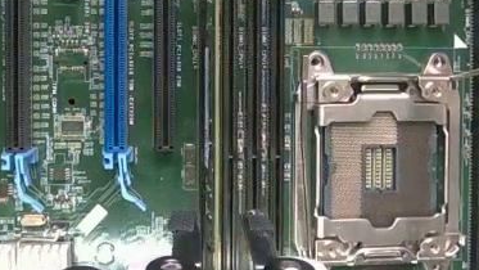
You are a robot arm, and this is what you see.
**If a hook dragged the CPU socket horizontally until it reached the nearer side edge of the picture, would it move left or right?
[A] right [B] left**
A

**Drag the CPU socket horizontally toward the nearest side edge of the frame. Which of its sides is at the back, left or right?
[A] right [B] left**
B

